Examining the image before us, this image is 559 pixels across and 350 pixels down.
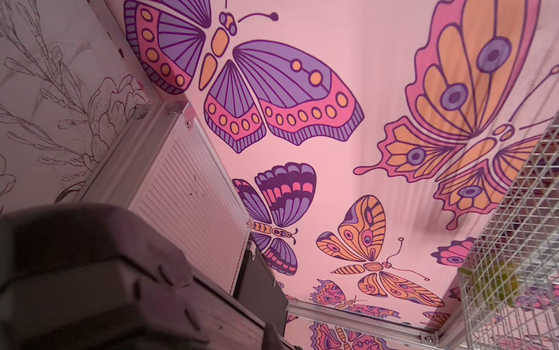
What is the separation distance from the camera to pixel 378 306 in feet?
2.169

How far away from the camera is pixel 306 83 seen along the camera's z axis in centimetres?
26.7

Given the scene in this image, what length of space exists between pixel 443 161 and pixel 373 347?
593 mm

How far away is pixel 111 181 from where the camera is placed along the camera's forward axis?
0.179m

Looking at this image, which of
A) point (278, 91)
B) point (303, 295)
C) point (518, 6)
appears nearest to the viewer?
point (518, 6)

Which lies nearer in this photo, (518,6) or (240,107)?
(518,6)

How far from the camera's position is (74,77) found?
0.185 meters

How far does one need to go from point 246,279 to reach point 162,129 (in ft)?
0.759

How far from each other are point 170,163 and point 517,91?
0.955ft

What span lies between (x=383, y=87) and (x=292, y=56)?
0.290 feet

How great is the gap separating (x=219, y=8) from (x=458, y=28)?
0.188m

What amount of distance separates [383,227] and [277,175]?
0.185 metres

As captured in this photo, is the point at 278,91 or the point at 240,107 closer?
the point at 278,91

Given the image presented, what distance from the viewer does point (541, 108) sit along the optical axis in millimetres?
256

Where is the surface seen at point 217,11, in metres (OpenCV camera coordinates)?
(-0.056, -0.133, 0.229)

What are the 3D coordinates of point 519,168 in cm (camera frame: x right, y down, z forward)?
(24.0, -0.4, 30.3)

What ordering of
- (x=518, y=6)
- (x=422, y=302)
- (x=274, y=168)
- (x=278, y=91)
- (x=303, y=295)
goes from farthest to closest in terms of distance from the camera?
(x=303, y=295) > (x=422, y=302) > (x=274, y=168) > (x=278, y=91) > (x=518, y=6)

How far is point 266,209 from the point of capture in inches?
17.43

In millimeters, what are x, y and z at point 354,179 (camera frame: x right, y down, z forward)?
(94, 7, 357)

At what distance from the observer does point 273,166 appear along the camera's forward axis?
1.190 feet

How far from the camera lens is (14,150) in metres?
0.146

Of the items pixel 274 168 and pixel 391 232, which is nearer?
pixel 274 168

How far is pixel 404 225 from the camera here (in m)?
0.410
